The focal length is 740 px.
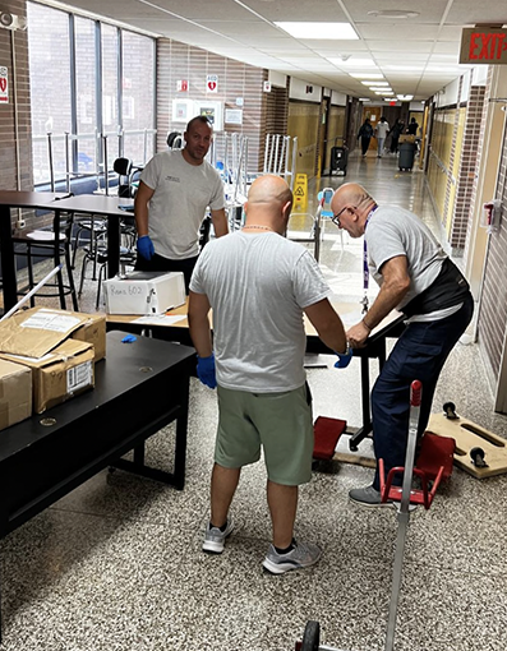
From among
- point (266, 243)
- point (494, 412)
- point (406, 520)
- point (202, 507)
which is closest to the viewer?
point (406, 520)

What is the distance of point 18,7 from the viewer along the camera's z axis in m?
7.69

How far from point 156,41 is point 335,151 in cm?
1070

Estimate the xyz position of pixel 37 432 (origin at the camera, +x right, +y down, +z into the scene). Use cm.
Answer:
(-71, 35, 242)

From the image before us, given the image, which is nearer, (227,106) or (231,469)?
(231,469)

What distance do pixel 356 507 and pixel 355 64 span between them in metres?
8.58

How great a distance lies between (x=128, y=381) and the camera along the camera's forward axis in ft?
9.56

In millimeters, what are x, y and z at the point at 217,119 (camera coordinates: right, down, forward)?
(-625, -3598, 12896)

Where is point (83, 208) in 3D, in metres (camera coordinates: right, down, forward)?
(-1.31, -0.90, 5.68)

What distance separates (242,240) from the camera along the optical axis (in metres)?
2.51

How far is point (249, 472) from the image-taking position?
3669 mm

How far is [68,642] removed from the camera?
94.5 inches

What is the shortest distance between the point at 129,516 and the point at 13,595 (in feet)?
2.20

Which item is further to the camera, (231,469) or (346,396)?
(346,396)

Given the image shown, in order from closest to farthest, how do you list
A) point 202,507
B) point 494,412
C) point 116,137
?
point 202,507, point 494,412, point 116,137

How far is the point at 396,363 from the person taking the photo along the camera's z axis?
10.6 ft

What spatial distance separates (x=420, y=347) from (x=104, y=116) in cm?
936

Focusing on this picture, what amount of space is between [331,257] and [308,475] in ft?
22.2

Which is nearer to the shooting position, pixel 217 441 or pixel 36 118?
pixel 217 441

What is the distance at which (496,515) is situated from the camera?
336 cm

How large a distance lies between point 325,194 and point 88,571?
9.27ft

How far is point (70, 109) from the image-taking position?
33.9ft

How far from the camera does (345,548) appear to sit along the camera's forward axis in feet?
9.96
